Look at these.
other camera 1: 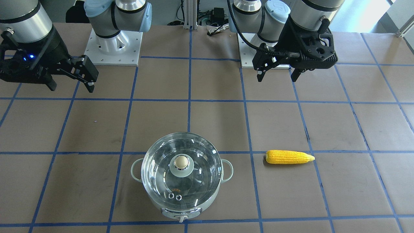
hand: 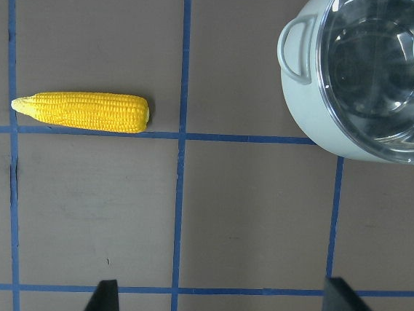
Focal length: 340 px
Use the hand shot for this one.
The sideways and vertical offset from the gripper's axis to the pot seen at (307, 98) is 12.2 centimeters right and 11.0 centimeters up.
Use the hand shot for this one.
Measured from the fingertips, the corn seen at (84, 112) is 34.1 centimeters away.
